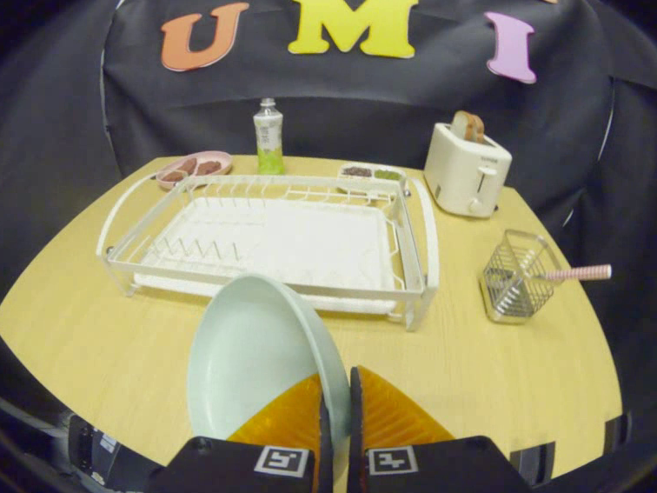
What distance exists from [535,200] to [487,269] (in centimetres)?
67.4

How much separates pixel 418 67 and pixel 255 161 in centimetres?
53.9

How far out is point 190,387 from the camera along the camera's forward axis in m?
0.186

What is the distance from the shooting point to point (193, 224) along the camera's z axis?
0.457 metres

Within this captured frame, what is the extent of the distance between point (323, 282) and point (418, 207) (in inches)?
11.80

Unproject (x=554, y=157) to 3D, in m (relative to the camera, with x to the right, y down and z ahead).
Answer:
(0.727, -0.353, 0.640)

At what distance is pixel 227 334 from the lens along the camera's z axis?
211 millimetres

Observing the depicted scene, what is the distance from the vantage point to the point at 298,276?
1.213 feet

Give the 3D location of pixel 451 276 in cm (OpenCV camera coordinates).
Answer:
(18.3, 4.9, 38.7)

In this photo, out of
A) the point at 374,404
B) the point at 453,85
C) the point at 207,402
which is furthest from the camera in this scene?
the point at 453,85

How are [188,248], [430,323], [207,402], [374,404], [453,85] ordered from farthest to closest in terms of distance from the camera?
1. [453,85]
2. [188,248]
3. [430,323]
4. [207,402]
5. [374,404]

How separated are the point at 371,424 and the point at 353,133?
0.782 metres

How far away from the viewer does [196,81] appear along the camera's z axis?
2.055ft

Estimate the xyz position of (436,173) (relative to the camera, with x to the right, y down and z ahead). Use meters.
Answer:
(0.229, -0.184, 0.552)

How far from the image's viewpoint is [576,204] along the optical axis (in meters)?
0.709

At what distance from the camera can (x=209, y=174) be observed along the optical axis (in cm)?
58.9

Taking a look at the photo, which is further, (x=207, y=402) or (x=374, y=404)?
(x=207, y=402)

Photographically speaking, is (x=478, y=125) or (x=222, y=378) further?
(x=478, y=125)

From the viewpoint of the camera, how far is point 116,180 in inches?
32.02

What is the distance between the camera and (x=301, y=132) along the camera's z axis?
0.739 metres

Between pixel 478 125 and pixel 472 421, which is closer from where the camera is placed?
pixel 472 421

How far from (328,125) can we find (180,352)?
714 mm

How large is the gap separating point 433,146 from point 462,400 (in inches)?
22.95
